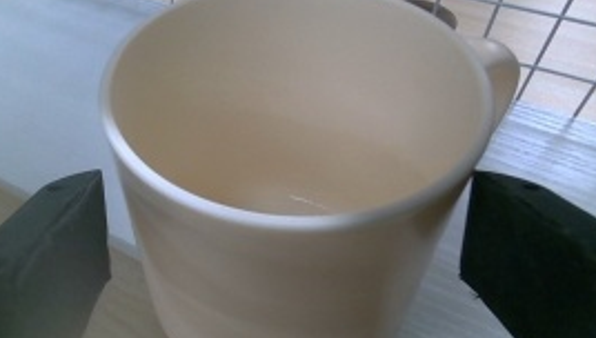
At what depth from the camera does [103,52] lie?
0.26 meters

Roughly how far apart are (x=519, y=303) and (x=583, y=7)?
1.059ft

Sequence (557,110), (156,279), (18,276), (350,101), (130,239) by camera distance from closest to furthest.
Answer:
(18,276)
(156,279)
(350,101)
(130,239)
(557,110)

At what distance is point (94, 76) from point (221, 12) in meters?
0.16

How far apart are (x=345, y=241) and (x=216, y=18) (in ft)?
0.21

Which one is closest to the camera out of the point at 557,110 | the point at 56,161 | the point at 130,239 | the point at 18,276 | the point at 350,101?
the point at 18,276

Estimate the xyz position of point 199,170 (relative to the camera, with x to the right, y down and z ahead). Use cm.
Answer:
(-3.2, 0.0, 15.1)

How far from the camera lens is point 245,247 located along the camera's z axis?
0.255 ft

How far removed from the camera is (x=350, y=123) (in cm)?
15.3

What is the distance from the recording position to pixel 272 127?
0.16m

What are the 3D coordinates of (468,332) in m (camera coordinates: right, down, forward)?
(0.055, 0.053, 0.165)

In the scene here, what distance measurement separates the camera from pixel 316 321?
0.10 metres

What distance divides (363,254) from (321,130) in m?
0.09

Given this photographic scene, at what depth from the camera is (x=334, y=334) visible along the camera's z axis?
0.355 feet

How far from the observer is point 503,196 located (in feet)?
0.30

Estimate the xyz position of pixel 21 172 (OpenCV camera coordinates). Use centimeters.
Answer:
(-12.0, 0.1, 19.7)

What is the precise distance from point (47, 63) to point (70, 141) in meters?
0.07

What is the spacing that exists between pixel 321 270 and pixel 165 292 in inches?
1.79

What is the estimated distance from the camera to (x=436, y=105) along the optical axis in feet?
0.34

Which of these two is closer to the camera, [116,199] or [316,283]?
[316,283]

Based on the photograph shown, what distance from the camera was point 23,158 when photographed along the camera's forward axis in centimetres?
20.2

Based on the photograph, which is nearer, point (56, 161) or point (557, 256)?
point (557, 256)

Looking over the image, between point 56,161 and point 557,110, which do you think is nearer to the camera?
point 56,161
